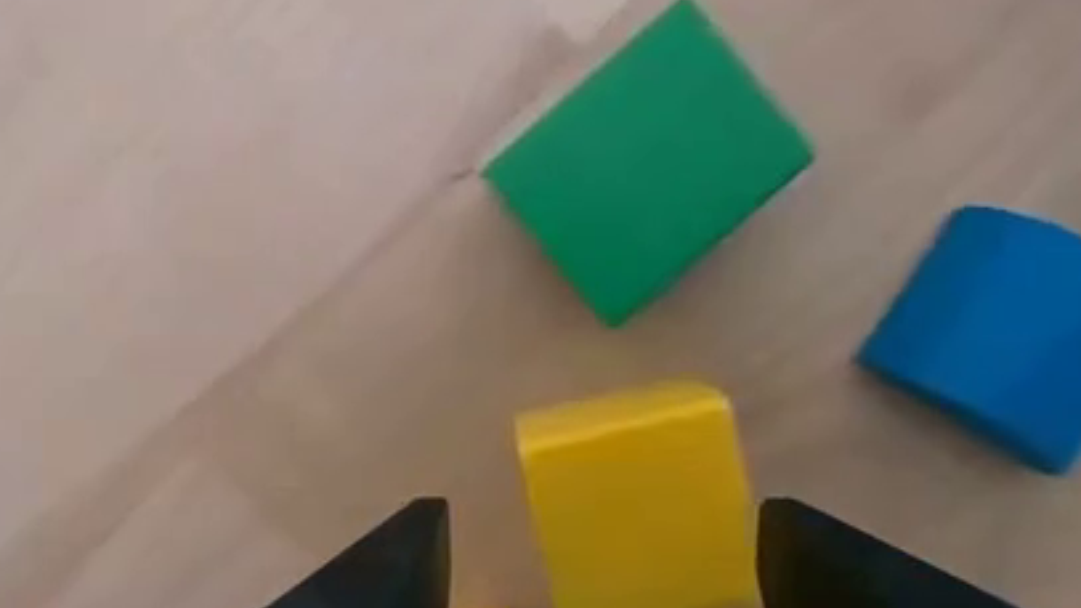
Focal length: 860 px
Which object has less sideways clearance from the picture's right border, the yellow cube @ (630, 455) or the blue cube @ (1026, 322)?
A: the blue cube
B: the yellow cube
A
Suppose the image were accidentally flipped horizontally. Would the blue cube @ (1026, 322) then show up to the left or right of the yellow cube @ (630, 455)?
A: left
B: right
A
